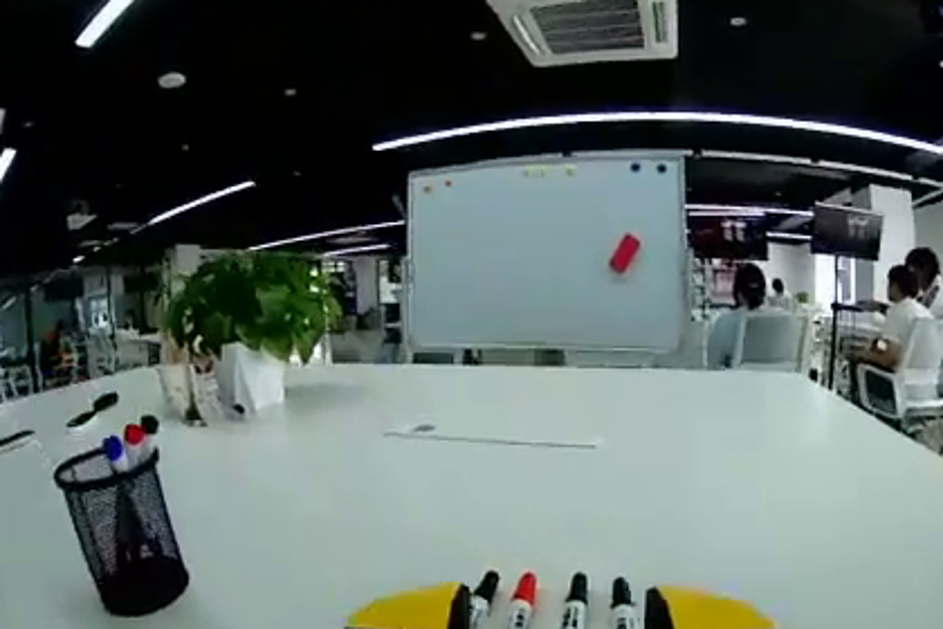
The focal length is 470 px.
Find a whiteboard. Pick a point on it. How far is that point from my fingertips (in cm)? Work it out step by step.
Where the fingertips would meet: at (579, 568), depth ≈ 12.8 cm
Whiteboard: at (513, 241), depth ≈ 143.1 cm
Ahead = object depth - fingertip depth = 143.1 - 12.8 = 130.3 cm
Right of the fingertips ≈ -9.4 cm
Down from the fingertips ≈ -47.2 cm
Straight-line distance = √(ahead² + right² + down²) = √(130.3² + (-9.4)² + (-47.2)²) = 138.9 cm
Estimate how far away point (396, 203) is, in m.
4.914
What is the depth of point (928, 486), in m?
0.367
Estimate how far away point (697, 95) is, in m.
3.421
